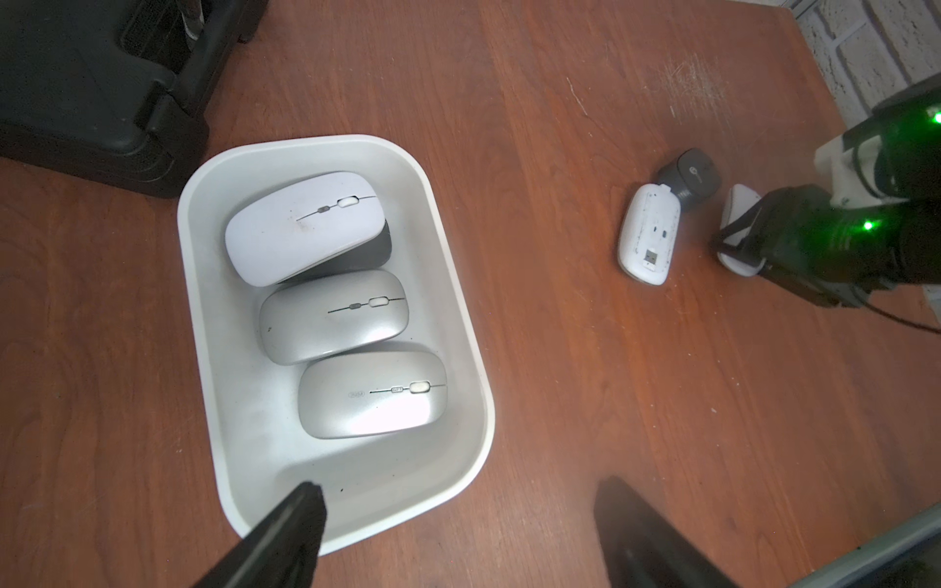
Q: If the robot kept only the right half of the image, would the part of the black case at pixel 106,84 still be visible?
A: no
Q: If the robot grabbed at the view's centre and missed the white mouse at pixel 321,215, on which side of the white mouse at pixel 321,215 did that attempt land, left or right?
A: right
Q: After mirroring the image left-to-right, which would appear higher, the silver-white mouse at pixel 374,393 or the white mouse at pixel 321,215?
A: the white mouse
